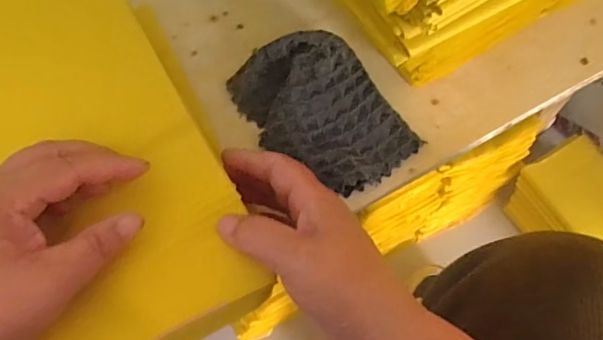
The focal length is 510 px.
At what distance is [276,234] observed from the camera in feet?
0.872

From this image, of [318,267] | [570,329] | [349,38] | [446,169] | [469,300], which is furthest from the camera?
[446,169]

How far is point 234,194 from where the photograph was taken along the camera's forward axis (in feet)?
0.968

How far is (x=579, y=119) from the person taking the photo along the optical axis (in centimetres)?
80.4

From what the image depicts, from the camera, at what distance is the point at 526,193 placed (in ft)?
2.443

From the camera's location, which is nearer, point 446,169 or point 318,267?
point 318,267

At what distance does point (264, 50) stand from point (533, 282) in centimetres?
25.9

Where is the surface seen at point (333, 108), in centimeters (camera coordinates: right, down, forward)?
(2.5, -4.7, 39.8)

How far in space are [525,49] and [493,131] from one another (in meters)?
0.087

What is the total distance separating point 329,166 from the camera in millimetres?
373

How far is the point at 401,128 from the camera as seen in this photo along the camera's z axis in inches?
15.45

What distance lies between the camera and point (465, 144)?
1.299 feet

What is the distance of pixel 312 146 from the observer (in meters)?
0.382

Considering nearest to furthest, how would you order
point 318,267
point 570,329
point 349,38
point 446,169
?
1. point 318,267
2. point 570,329
3. point 349,38
4. point 446,169

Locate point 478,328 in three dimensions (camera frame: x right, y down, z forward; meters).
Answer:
(0.112, 0.101, 0.327)

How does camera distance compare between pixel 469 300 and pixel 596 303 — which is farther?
pixel 469 300

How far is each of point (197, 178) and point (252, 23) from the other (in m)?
0.214

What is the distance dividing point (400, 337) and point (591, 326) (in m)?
0.121

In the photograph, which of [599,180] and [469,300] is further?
[599,180]

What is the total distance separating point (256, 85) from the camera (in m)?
0.413

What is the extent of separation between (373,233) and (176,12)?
1.249 ft

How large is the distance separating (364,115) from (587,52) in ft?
0.670

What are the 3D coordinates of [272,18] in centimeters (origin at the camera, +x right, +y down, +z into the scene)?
(-2.6, -13.5, 45.9)
